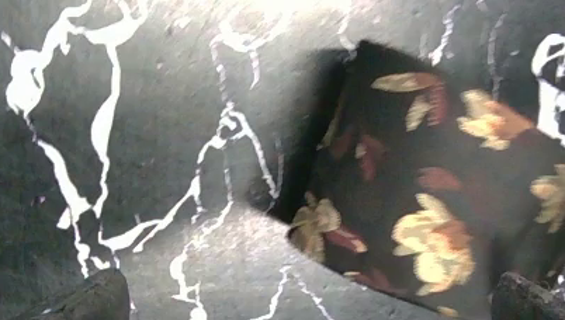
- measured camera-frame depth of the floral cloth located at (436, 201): 19.1 centimeters
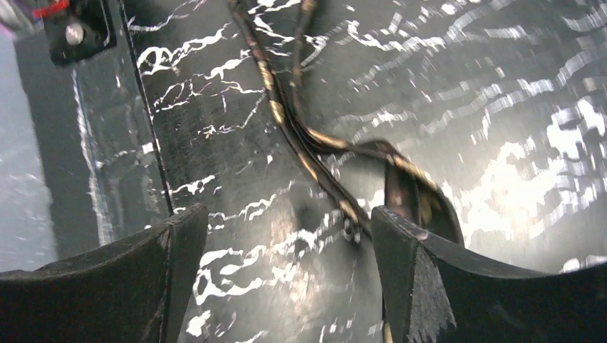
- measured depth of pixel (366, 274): 24.3 centimeters
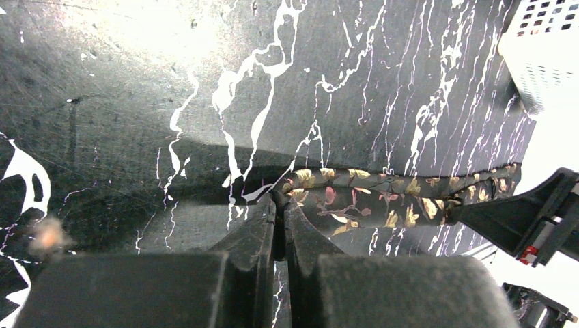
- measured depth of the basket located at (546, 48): 32.6 centimeters
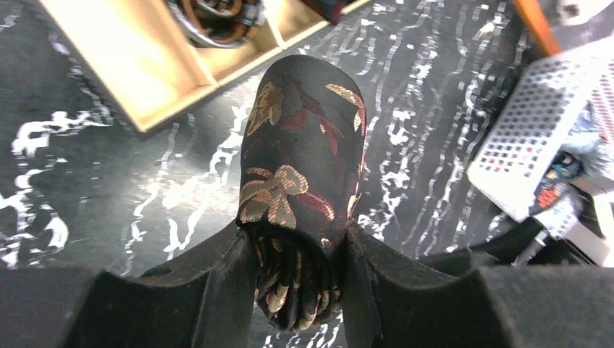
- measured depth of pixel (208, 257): 8.5 centimeters
